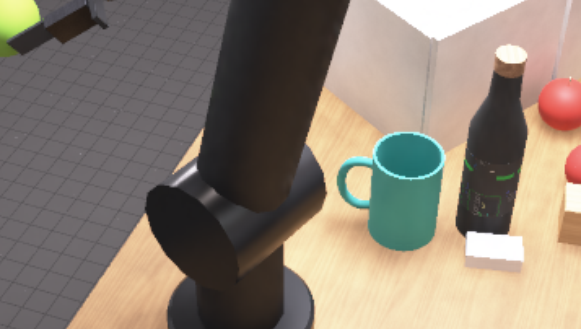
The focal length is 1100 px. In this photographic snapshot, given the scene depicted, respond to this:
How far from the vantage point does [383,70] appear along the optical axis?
1247 millimetres

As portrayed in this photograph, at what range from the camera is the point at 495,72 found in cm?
104.5

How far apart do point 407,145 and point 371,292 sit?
16.0 cm

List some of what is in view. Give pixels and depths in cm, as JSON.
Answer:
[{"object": "mug", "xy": [399, 197], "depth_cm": 111.0}]

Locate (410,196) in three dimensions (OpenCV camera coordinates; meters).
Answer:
(0.122, 0.032, 1.107)

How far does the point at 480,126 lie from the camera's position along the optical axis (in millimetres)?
1080

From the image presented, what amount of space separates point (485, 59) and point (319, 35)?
1.656 ft

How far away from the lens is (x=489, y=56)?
4.007 feet

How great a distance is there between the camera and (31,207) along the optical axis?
219.6 centimetres

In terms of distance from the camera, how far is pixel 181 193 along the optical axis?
2.962ft

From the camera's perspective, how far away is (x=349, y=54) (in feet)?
4.239

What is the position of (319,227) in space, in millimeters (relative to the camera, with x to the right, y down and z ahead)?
(32, 68, 1188)

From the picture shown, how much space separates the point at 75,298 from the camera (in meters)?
2.023
